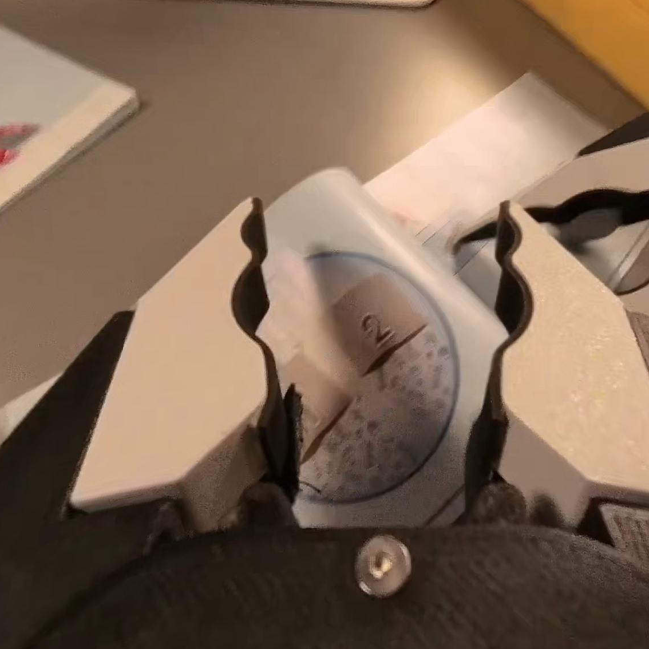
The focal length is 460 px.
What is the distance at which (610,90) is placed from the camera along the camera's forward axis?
0.283 metres

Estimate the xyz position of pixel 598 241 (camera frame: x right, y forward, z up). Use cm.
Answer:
(15.1, 23.0, 4.6)

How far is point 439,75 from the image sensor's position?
10.51 inches

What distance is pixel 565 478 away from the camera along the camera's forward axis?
6.4 cm

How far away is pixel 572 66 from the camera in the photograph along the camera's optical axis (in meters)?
0.288

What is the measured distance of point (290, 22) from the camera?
0.886 ft

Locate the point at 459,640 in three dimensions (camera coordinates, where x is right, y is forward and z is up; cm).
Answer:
(1.4, 4.9, -3.0)

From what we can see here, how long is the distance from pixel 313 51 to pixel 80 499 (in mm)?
272

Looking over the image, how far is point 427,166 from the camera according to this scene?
0.236 metres

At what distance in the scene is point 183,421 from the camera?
7.6 cm

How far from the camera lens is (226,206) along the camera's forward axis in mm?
215

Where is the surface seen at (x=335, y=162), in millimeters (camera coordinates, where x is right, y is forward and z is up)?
(7, 232, 86)

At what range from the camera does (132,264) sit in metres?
0.200
